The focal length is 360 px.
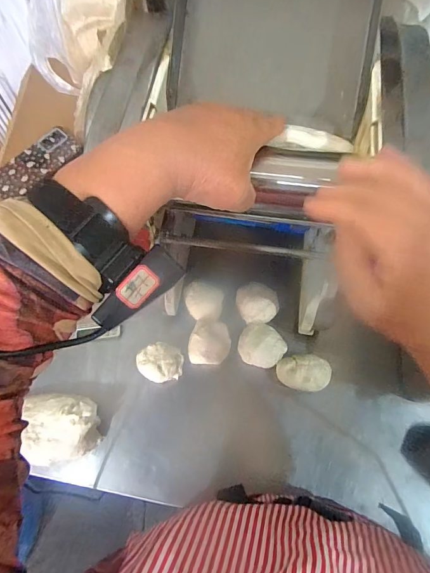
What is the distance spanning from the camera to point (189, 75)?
37.2cm

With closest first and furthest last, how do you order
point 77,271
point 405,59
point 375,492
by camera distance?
1. point 77,271
2. point 405,59
3. point 375,492

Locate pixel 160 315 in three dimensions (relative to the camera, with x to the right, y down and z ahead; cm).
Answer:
(-9.4, 5.0, 60.9)

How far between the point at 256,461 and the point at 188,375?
0.536 ft

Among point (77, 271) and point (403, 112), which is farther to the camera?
point (403, 112)

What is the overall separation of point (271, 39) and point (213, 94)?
7.9 centimetres

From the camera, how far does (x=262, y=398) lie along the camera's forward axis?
0.56 metres

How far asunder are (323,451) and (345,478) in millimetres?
44

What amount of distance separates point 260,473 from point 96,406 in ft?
0.86

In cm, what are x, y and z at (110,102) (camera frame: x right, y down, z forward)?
(-9.2, -16.0, 31.8)

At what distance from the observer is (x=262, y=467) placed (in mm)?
518

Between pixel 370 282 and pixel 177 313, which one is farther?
pixel 177 313

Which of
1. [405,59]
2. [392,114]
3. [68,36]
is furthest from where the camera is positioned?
[68,36]

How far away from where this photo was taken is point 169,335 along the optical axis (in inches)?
23.85

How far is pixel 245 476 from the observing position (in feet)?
1.68

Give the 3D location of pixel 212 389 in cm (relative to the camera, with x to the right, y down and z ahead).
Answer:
(-0.5, 16.6, 57.0)

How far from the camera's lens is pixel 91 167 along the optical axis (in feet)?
0.73

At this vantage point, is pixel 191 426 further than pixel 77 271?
Yes

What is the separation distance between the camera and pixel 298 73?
37.2cm

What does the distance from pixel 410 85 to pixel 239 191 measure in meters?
0.18

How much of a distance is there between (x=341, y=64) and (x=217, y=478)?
529 millimetres

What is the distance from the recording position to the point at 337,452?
531 mm

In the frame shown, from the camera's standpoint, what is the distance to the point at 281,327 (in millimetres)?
651
